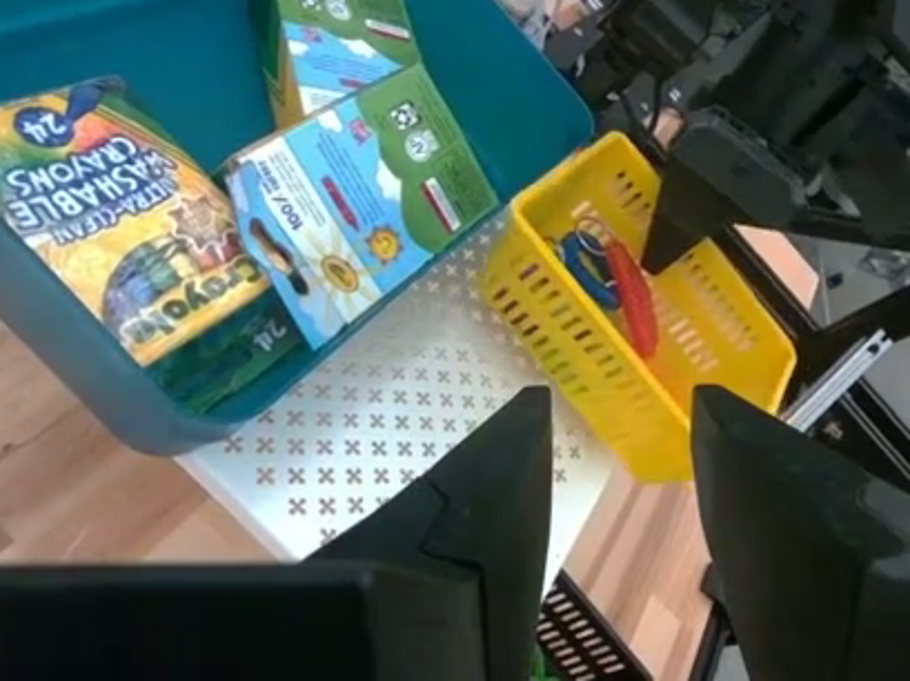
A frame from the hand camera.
The horizontal offset in the image from the tool tip to the yellow basket at pixel [724, 346] is 0.08 m to the right.
Projected onto the approach axis, the distance from the fingertips to the black basket at pixel [586, 648] comes to 0.23 m.
The end-effector-frame vertical offset from the gripper line to the black basket at pixel [586, 648] comes out to 0.29 m down.
